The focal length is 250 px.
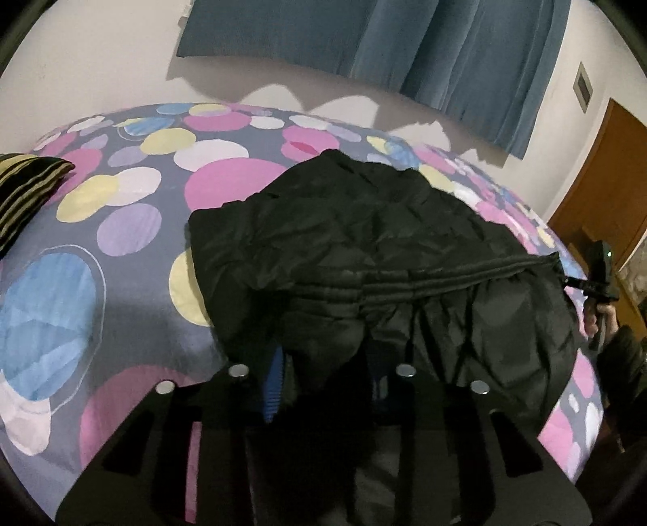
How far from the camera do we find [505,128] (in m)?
0.73

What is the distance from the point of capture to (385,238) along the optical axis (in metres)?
0.22

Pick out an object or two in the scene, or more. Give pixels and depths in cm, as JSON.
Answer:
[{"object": "spotted bedspread", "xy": [133, 226], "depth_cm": 19.7}]

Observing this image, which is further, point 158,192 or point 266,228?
point 158,192

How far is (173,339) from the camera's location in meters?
0.14

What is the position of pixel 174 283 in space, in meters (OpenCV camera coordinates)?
(-0.119, 0.016, 0.174)

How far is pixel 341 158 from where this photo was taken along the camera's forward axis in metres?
0.34

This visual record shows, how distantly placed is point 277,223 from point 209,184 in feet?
0.45

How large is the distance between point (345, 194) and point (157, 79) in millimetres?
662

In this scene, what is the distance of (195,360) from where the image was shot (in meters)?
0.14

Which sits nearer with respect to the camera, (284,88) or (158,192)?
(158,192)

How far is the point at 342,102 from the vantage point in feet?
2.20

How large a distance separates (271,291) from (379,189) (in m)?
0.24

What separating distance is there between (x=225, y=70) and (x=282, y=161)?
1.457 ft

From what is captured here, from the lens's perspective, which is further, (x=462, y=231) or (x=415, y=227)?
(x=462, y=231)

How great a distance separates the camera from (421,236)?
22.7 cm

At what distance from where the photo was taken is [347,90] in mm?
641

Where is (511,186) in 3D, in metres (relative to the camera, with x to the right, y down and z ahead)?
(1.215, -0.495, 1.207)
